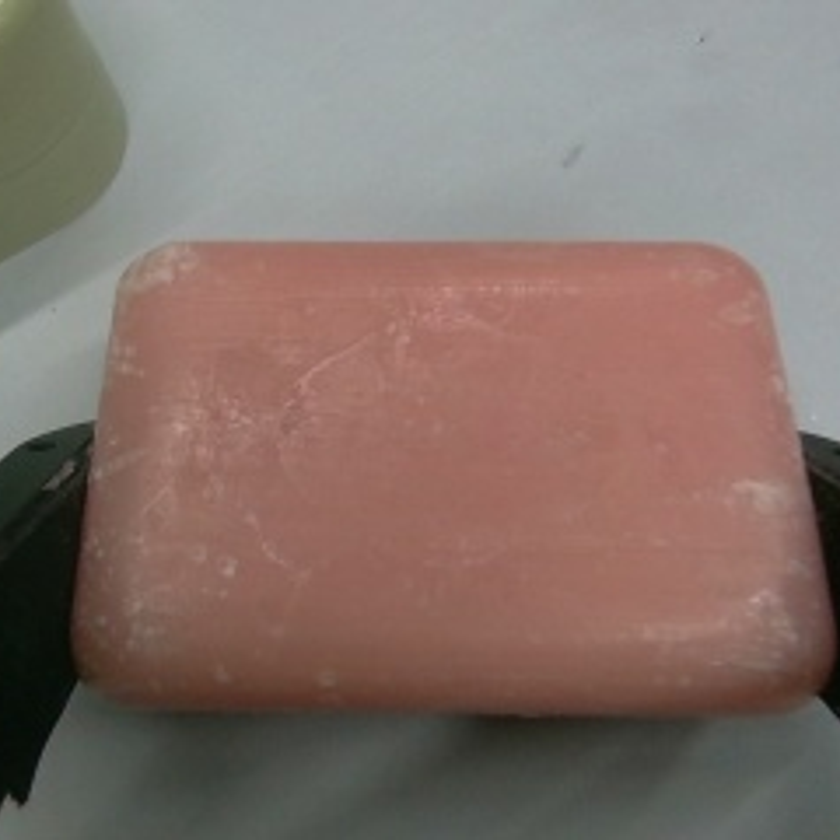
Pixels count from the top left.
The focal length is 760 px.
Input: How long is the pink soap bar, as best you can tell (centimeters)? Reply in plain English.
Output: I'd guess 6.9 centimeters.
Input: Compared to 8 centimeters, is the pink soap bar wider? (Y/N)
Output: N
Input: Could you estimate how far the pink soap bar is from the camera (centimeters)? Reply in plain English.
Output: About 7.1 centimeters from the camera.
